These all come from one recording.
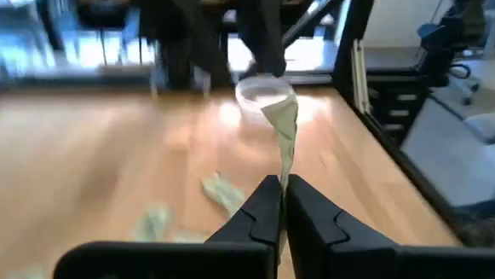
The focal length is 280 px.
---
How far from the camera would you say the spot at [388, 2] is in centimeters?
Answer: 287
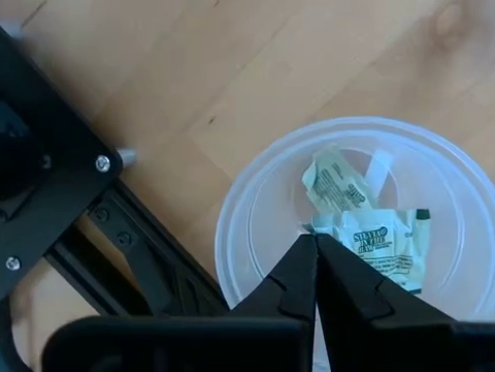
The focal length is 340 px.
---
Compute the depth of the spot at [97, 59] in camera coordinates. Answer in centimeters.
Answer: 21
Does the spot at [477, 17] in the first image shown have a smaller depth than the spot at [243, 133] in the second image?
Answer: no
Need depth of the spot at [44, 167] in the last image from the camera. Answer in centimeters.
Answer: 21
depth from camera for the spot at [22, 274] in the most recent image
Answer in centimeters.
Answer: 24
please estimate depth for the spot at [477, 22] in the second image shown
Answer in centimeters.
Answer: 16
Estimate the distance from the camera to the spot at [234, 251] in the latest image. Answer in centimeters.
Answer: 13
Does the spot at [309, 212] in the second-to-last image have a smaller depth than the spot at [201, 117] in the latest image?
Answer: yes
